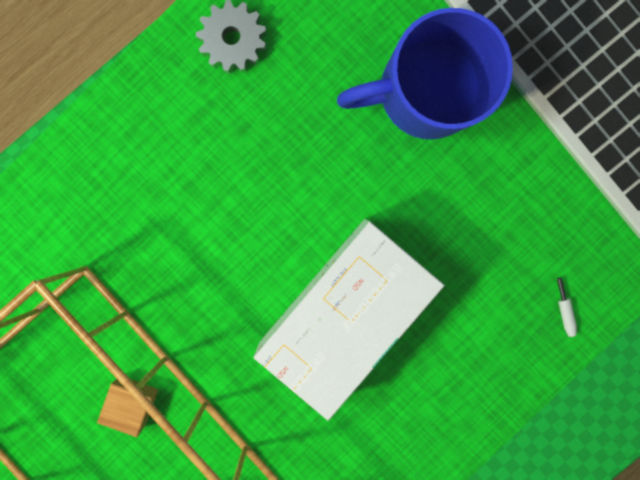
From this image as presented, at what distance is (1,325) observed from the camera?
616mm

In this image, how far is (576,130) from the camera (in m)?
0.683

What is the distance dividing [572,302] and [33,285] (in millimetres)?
404

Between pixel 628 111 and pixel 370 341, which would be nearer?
pixel 370 341

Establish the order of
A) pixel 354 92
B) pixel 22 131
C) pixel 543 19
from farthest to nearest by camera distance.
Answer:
pixel 22 131
pixel 543 19
pixel 354 92

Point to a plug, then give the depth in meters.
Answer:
(566, 311), 0.698 meters

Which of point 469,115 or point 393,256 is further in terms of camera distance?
point 469,115

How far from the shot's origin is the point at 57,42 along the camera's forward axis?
1.417m

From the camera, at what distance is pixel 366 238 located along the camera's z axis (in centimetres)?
63.1

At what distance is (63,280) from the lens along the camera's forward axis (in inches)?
27.75

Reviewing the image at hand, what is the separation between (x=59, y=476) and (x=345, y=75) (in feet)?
1.272

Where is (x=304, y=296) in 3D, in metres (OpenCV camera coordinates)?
(-0.011, 0.040, 0.644)

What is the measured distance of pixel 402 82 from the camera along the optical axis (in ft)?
2.276

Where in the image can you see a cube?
(125, 409)

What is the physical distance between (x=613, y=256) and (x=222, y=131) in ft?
1.052

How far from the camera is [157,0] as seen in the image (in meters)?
1.414

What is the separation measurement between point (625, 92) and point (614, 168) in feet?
0.189

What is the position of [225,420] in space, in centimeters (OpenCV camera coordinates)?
(-7.4, 14.1, 70.6)

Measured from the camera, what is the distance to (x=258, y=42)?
0.676m
